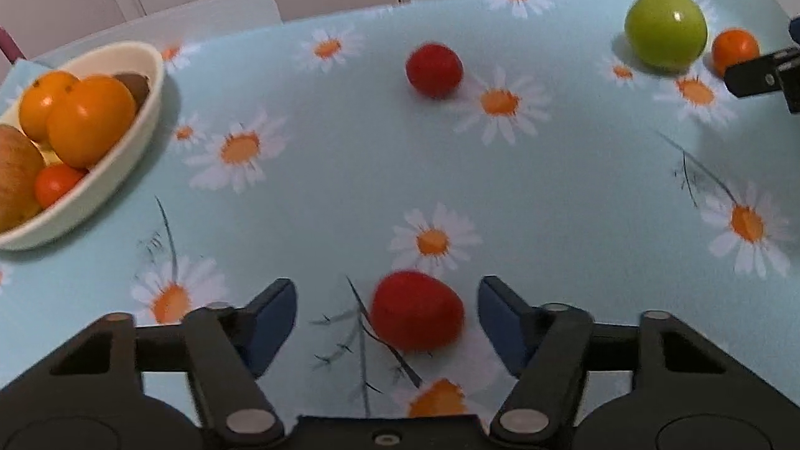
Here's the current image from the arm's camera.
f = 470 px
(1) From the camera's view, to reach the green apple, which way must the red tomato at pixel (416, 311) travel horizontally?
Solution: Right.
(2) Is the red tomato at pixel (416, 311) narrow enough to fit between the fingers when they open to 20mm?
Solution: No.
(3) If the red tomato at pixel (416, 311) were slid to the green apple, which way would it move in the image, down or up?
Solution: Up.
